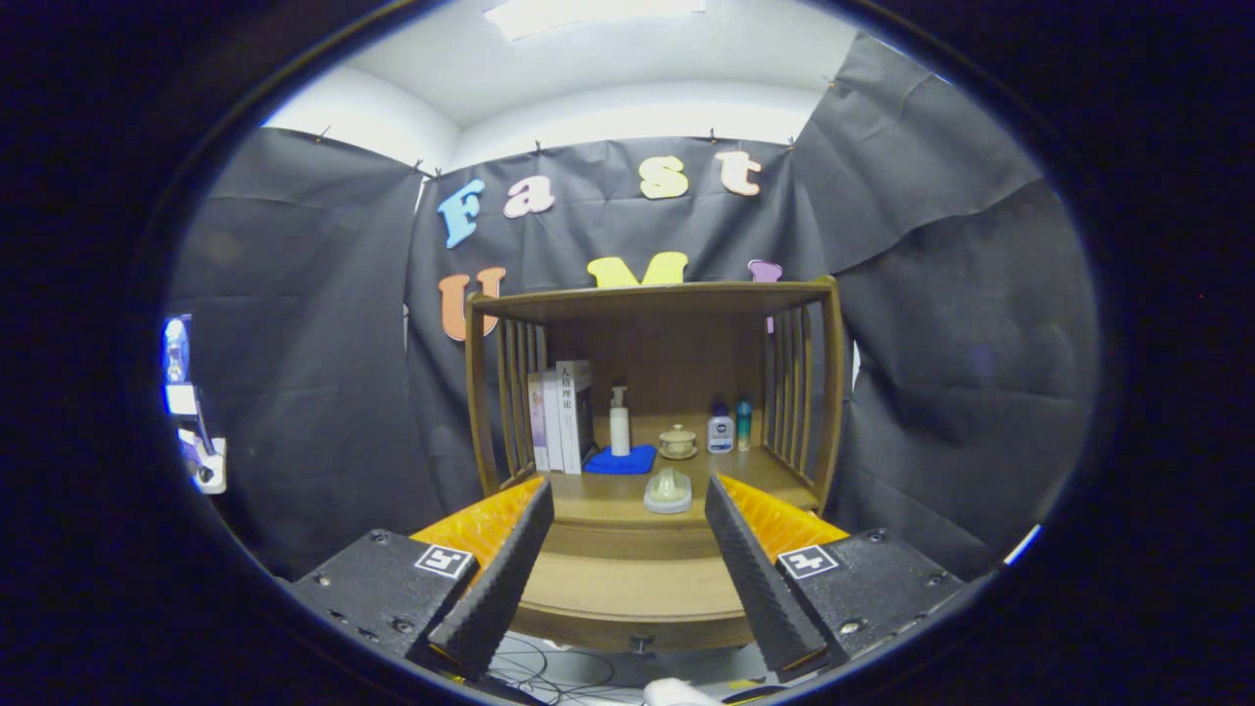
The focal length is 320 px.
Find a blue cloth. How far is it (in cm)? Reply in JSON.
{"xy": [633, 464], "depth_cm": 62.7}
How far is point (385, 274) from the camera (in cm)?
89.2
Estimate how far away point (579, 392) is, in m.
0.64
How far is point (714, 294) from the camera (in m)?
0.44
